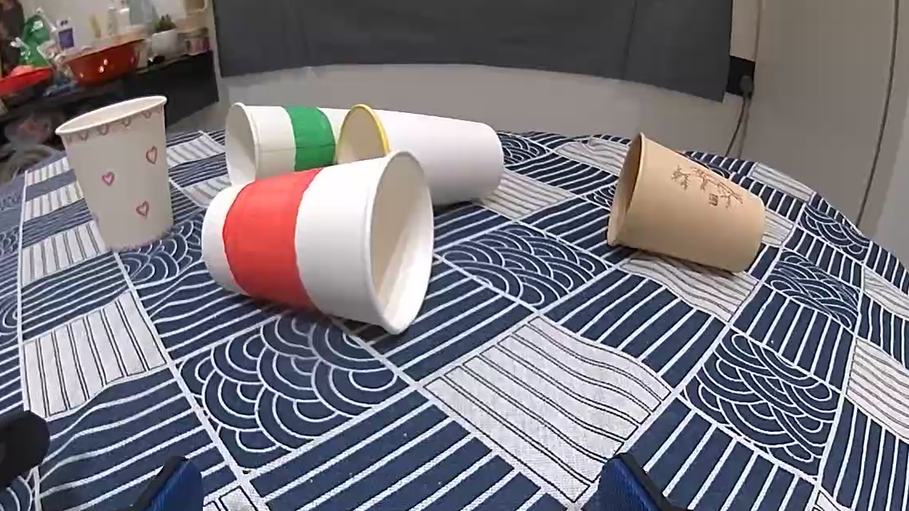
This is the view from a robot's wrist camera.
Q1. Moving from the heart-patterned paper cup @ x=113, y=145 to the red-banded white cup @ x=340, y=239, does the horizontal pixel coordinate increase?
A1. Yes

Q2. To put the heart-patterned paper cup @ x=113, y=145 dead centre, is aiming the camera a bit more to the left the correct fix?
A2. Yes

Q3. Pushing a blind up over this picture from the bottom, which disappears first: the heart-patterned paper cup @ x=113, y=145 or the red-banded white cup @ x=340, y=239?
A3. The red-banded white cup

